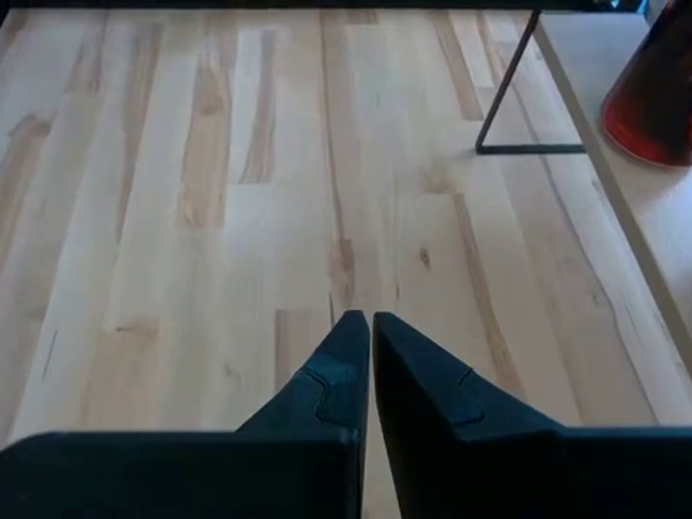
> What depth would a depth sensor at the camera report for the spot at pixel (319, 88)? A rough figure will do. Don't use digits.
fifty-one centimetres
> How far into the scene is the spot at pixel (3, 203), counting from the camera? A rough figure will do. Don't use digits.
forty centimetres
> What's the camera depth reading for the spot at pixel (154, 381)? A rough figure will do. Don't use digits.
thirty-four centimetres
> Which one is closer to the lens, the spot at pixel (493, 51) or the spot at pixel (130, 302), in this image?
the spot at pixel (130, 302)
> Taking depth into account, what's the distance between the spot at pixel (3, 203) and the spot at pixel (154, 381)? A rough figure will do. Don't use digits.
twenty-three centimetres
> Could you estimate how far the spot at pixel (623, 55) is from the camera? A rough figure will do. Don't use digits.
thirty-two centimetres
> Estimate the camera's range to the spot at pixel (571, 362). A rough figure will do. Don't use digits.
thirty-six centimetres
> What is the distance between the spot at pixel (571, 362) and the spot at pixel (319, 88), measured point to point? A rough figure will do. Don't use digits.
thirty-six centimetres
